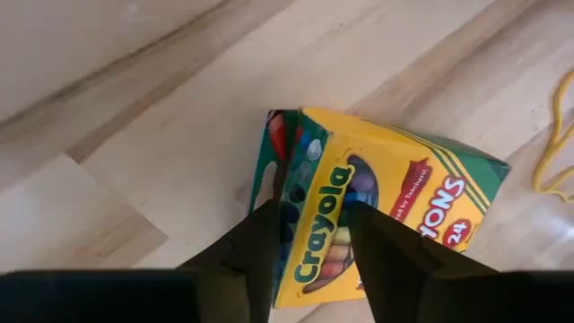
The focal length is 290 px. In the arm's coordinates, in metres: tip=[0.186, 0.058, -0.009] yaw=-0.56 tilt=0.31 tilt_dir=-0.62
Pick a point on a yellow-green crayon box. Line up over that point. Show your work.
Yellow-green crayon box: at (385, 202)
Where the gripper would land: (315, 214)
Offset right in the picture ≈ 0.021 m
Offset up in the picture ≈ 0.007 m
Picture right, in the arm's axes = (cos(yaw), sin(yaw)) = (cos(-0.56), sin(-0.56)) = (0.847, -0.531)
Picture up, in the arm's axes = (-sin(yaw), cos(yaw)) = (0.531, 0.847)
Move = offset right · picture right + offset up · picture up = 0.021 · (0.847, -0.531) + 0.007 · (0.531, 0.847) = (0.022, -0.005) m
Goal = tip + move = (0.186, 0.058) + (0.022, -0.005) = (0.208, 0.053) m
Distance to move = √(0.022² + (-0.005)²) = 0.023 m
Already lined up (within 0.02 m)? 0.023 ≥ 0.02, so no
